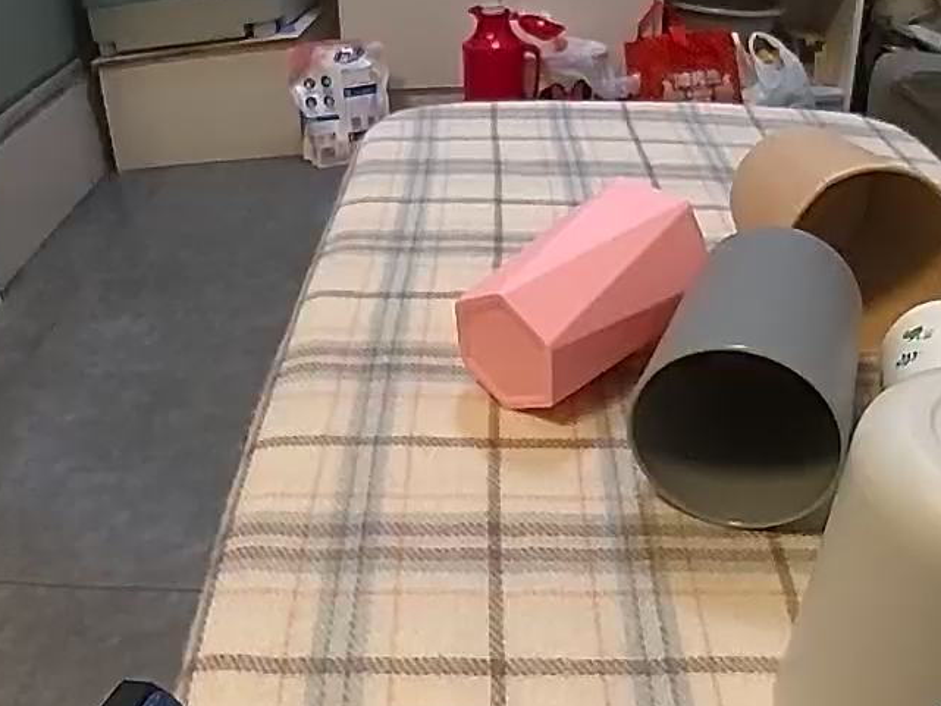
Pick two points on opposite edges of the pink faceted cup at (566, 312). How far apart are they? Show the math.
Real size ≈ 10.9 cm
Endpoints: (477, 382), (693, 215)
Apparent size = √((693 - 477)² + (382 - 215)²) = 273 px
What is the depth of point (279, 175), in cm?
179.0
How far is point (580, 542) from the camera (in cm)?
29.4
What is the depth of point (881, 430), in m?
0.186
